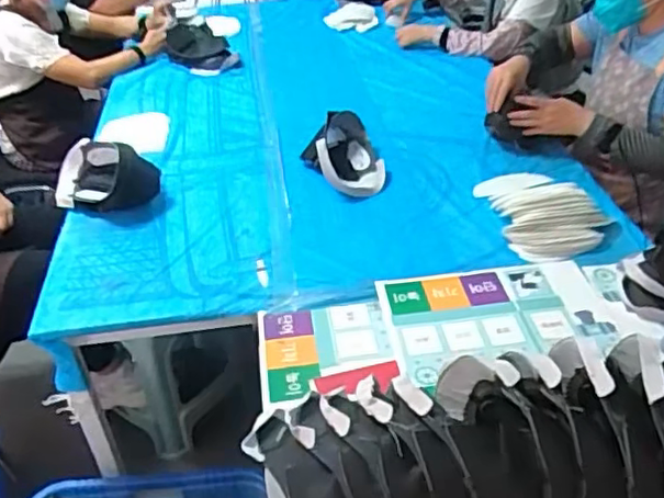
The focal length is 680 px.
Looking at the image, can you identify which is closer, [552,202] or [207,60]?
[552,202]

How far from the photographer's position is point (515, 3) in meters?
2.275

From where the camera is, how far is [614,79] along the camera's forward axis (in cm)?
174.9

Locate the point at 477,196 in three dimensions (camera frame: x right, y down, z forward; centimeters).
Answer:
(33.3, -11.9, 155.3)

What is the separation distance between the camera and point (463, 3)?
265.9cm

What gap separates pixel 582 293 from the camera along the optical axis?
4.120ft

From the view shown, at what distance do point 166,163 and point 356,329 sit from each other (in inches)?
30.13

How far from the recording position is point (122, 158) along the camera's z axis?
1564 millimetres

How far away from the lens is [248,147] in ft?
5.974

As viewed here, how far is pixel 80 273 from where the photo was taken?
4.517 ft

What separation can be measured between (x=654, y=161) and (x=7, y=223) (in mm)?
1559

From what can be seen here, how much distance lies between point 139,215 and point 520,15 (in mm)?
1458

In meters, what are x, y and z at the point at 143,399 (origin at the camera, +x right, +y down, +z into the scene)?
(-0.514, 0.411, 1.857)

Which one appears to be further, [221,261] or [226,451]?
[226,451]

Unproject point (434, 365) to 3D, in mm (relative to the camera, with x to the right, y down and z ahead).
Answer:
(173, 198, 1154)

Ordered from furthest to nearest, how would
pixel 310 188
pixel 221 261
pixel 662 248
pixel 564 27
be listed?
pixel 564 27 → pixel 310 188 → pixel 221 261 → pixel 662 248

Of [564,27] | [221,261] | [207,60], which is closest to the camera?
[221,261]

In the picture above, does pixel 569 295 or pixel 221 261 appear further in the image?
pixel 221 261

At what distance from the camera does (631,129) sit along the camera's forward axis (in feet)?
5.339

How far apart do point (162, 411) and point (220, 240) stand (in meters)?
0.656

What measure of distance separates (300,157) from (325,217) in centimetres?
19.2

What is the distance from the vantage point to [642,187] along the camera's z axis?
1690 millimetres

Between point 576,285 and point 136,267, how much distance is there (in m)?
0.869
